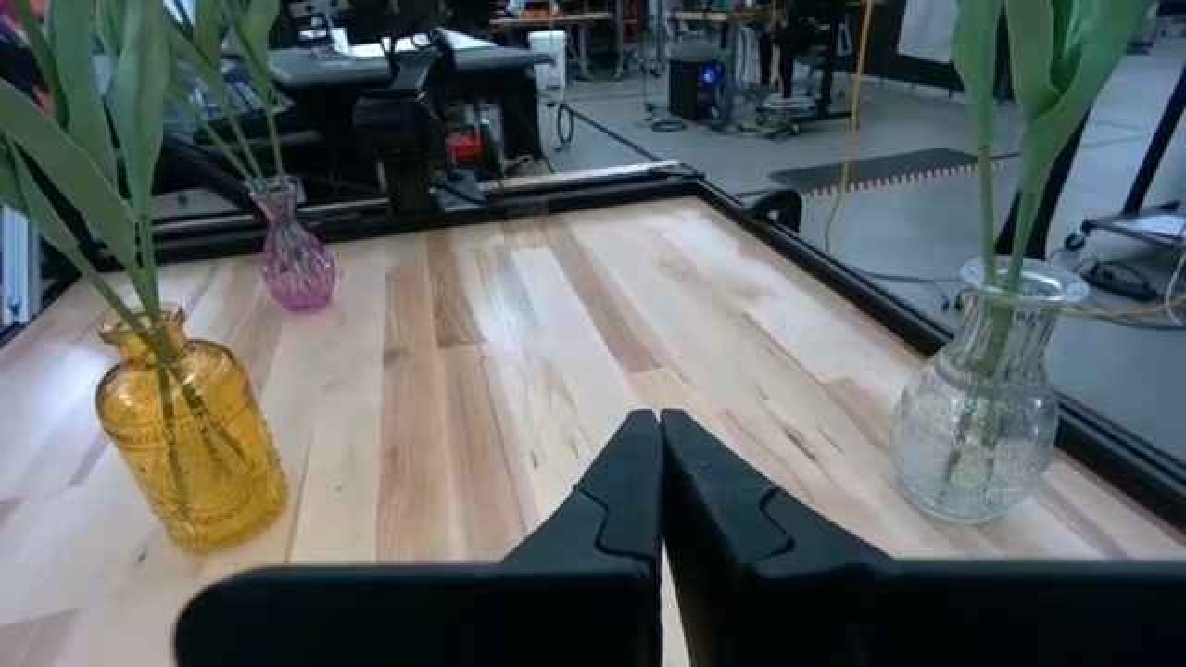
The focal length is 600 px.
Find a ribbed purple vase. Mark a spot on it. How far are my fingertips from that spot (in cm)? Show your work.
Where the fingertips would meet: pixel (659, 441), depth ≈ 10.9 cm
Ribbed purple vase: pixel (299, 271), depth ≈ 53.7 cm
Forward = object depth - fingertip depth = 53.7 - 10.9 = 42.8 cm
Right of the fingertips ≈ -28.2 cm
Down from the fingertips ≈ -7.9 cm
Distance = √(forward² + right² + down²) = √(42.8² + (-28.2)² + (-7.9)²) = 51.9 cm
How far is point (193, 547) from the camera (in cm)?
31.5
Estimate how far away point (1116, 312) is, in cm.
222.9
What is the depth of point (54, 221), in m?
0.23
